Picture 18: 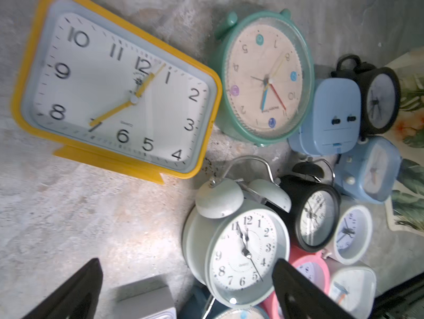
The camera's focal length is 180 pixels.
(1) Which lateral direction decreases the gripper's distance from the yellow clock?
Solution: left
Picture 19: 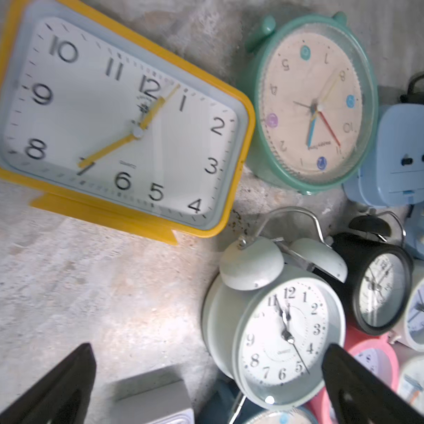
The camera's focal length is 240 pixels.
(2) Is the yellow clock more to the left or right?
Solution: left
